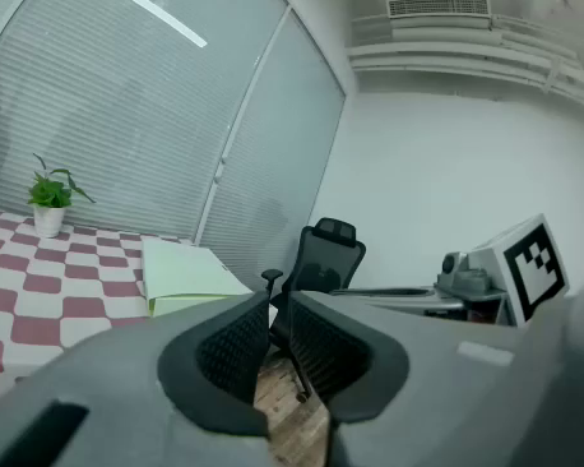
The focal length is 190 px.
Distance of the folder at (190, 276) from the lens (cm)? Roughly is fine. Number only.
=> 46
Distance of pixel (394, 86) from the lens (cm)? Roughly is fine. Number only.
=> 168
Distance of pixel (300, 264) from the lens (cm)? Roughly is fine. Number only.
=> 154
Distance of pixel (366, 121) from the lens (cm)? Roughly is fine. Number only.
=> 175
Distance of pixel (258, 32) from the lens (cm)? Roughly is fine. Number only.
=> 73
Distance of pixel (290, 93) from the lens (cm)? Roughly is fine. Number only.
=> 111
